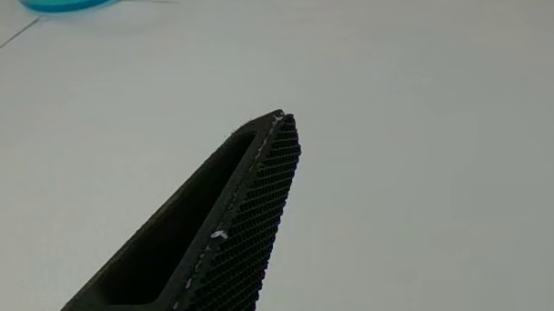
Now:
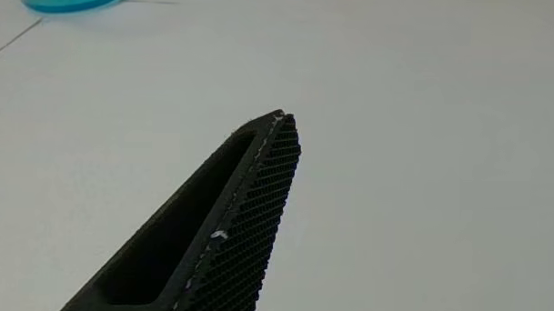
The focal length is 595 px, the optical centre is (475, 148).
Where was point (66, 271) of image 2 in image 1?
[64, 272]
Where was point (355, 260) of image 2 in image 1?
[354, 261]
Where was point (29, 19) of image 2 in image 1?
[26, 18]
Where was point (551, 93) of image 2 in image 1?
[551, 92]
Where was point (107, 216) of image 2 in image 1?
[105, 217]
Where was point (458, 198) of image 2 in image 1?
[457, 198]
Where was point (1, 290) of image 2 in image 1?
out of view
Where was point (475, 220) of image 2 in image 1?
[474, 220]
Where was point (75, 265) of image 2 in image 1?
[72, 266]
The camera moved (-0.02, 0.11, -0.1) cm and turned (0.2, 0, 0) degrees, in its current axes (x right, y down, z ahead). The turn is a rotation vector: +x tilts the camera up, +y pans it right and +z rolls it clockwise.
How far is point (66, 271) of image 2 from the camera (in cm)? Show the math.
Same point in image 1: (64, 272)
Lens distortion: small
Without the rotation = (64, 272) rotated by (-0.2, 0, 0) degrees = (64, 274)
Shift in y = 274 − 271 = 3 px, too small to triangulate
Depth by eye ≈ 25.7 cm
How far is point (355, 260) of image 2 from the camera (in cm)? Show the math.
Same point in image 1: (354, 261)
Lens distortion: small
Without the rotation = (354, 261) rotated by (-0.2, 0, 0) degrees = (354, 263)
Shift in y = 263 − 260 = 3 px, too small to triangulate
Depth by eye ≈ 27.0 cm
